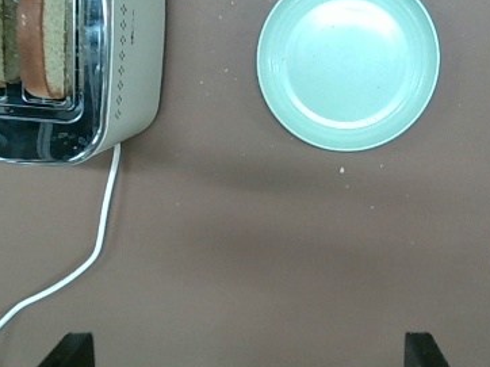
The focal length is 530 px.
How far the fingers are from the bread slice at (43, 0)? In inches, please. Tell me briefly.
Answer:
12.6in.
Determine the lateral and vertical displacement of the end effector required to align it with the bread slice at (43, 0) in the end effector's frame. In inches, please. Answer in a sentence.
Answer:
Shift 6.5in to the left and 5.8in up.
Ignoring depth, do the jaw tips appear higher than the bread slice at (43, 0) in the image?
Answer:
No.
